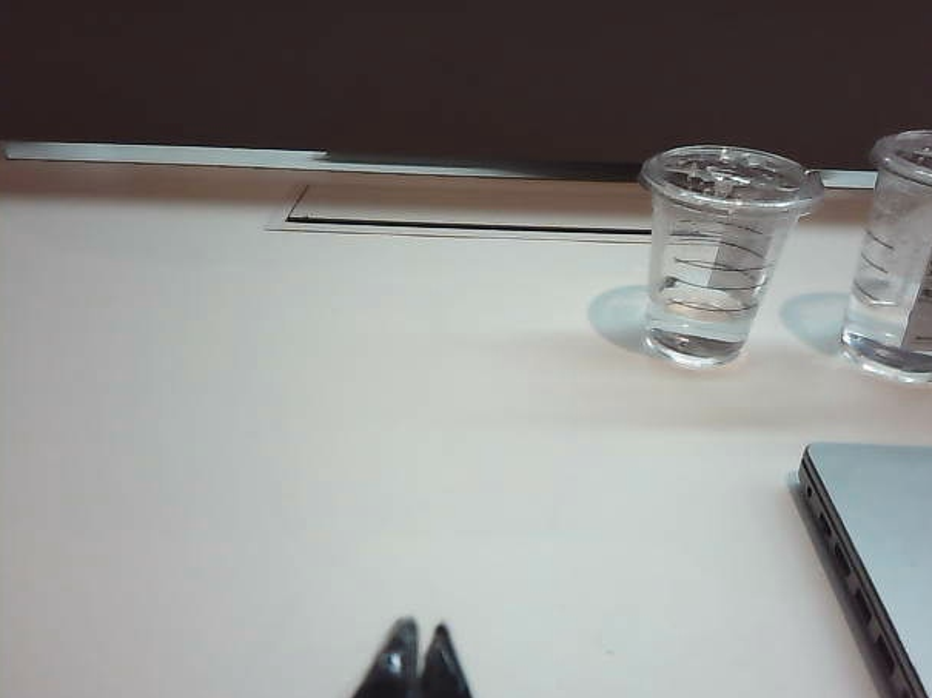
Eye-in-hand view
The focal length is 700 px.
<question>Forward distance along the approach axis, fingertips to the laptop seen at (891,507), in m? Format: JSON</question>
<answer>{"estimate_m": 0.169}</answer>
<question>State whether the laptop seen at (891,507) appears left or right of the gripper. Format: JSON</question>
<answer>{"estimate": "right"}</answer>
